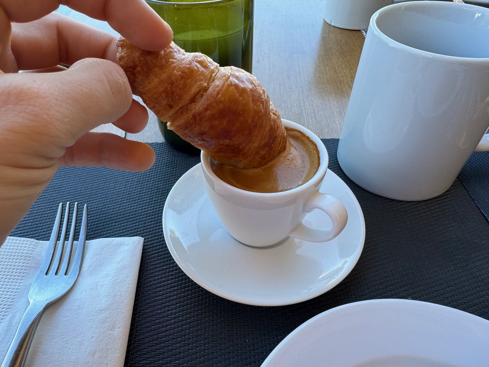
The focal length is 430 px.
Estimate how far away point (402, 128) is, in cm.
26.0
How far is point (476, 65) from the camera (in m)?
0.228
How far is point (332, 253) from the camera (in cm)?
24.5
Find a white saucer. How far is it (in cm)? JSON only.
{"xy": [254, 263], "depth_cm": 24.2}
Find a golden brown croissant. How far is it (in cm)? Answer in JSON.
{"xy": [207, 103], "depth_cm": 20.3}
